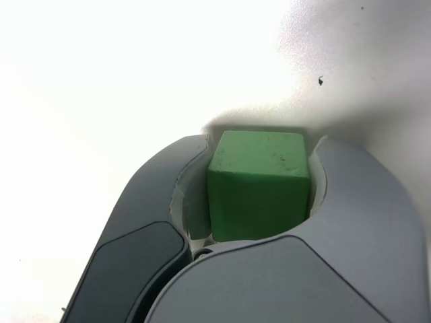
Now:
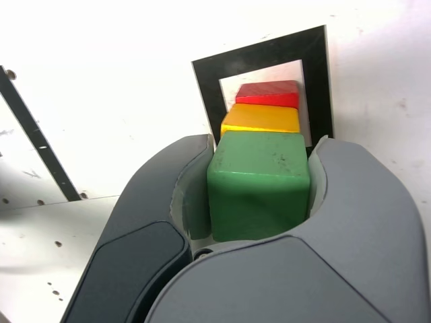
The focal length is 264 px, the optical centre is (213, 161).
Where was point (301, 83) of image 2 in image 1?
hidden
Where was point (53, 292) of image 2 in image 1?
out of view
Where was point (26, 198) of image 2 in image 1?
out of view
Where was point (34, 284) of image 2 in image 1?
out of view
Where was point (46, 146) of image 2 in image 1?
out of view
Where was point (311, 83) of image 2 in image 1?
hidden
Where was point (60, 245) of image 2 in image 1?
out of view
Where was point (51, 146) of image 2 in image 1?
out of view
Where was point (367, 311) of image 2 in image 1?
on the gripper
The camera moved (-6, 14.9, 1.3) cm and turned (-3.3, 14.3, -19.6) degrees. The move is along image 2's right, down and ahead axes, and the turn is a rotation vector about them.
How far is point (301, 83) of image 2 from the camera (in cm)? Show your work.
Match in image 1: hidden, so can't triangulate
Estimated depth ≈ 19.6 cm
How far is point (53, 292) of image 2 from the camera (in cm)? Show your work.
Match in image 1: out of view, so can't triangulate
Estimated depth ≈ 40.4 cm
